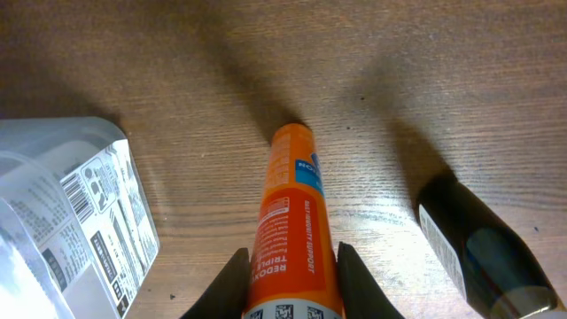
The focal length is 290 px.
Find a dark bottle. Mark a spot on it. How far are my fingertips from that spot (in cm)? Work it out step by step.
Where the fingertips would meet: pixel (280, 264), depth ≈ 9.5 cm
Dark bottle: pixel (487, 258), depth ≈ 13.4 cm
Ahead = object depth − fingertip depth = 13.4 − 9.5 = 3.9 cm
Right of the fingertips ≈ 9.8 cm
Down from the fingertips ≈ 1.2 cm
Distance = √(ahead² + right² + down²) = √(3.9² + 9.8² + 1.2²) = 10.6 cm
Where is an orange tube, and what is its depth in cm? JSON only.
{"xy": [294, 286], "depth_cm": 6.9}
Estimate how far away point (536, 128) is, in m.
0.175
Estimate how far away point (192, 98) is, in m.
0.173
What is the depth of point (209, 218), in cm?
21.1
